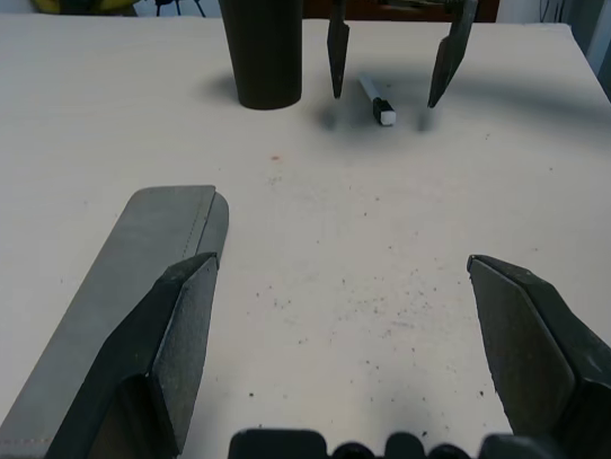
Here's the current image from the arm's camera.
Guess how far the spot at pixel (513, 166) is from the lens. 29.5 cm.
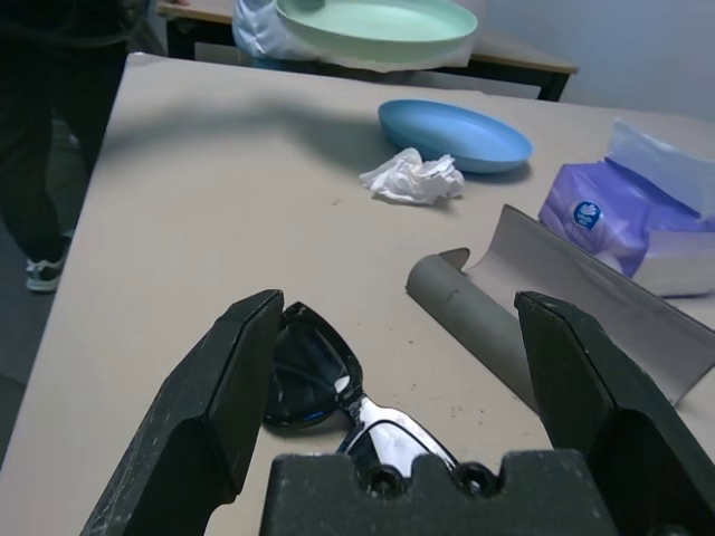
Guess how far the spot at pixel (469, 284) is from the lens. 26.4 cm.
